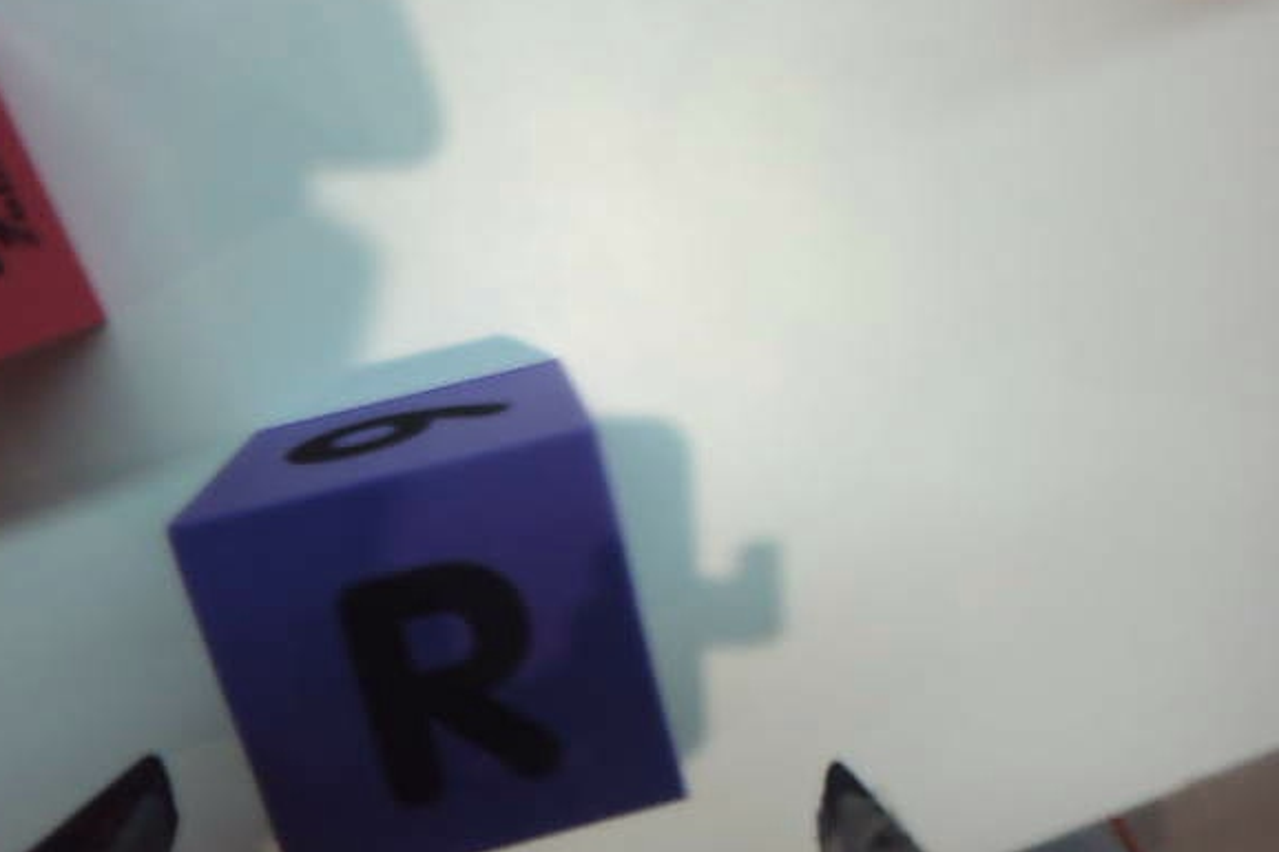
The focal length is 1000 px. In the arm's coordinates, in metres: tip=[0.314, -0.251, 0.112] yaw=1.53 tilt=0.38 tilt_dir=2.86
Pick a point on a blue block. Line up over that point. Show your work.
Blue block: at (410, 591)
Where the gripper would land: (491, 681)
Gap right in the picture ≈ -0.009 m
Gap up in the picture ≈ 0.012 m
Picture right, in the arm's axes = (cos(yaw), sin(yaw)) = (cos(1.53), sin(1.53)) = (0.041, 0.999)
Picture up, in the arm's axes = (-sin(yaw), cos(yaw)) = (-0.999, 0.041)
Move = gap right × picture right + gap up × picture up = -0.009 × (0.041, 0.999) + 0.012 × (-0.999, 0.041) = (-0.012, -0.008) m
Goal = tip + move = (0.314, -0.251) + (-0.012, -0.008) = (0.302, -0.259) m
Length of the move = √((-0.012)² + (-0.008)²) = 0.014 m
Already lined up (within 0.02 m)? 0.014 < 0.02, so yes
